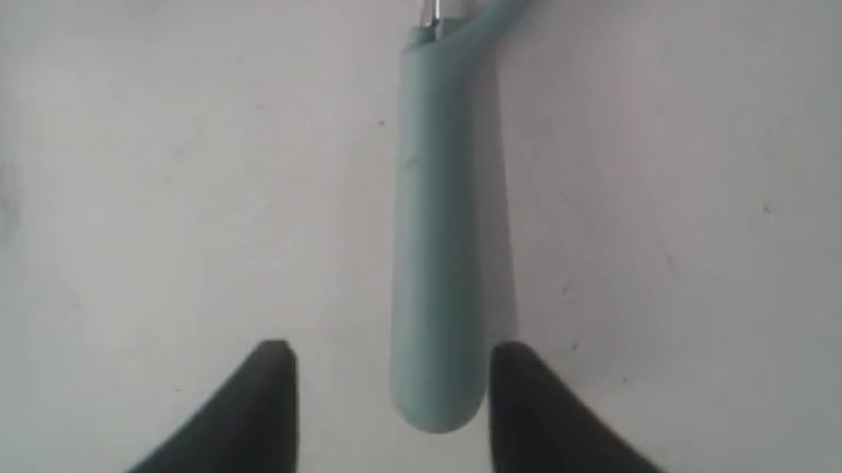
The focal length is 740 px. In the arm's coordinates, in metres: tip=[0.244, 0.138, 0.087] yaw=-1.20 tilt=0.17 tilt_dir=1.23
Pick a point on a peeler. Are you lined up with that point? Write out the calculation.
Peeler: at (439, 350)
Spot straight below the gripper: (416, 274)
Offset right in the image ≈ 0.007 m
Offset up in the image ≈ -0.019 m
Image right, in the arm's axes = (cos(yaw), sin(yaw)) = (cos(-1.20), sin(-1.20)) = (0.362, -0.932)
Image up, in the arm's axes = (-sin(yaw), cos(yaw)) = (0.932, 0.362)
Move = offset right * image right + offset up * image up = 0.007 * (0.362, -0.932) + (-0.019) * (0.932, 0.362) = (-0.015, -0.013) m
Target = tip + move = (0.244, 0.138) + (-0.015, -0.013) = (0.229, 0.125) m
Distance to move = sqrt((-0.015)^2 + (-0.013)^2) = 0.01985 m
Lined up (within 0.02 m)? 0.01985 < 0.02, so yes
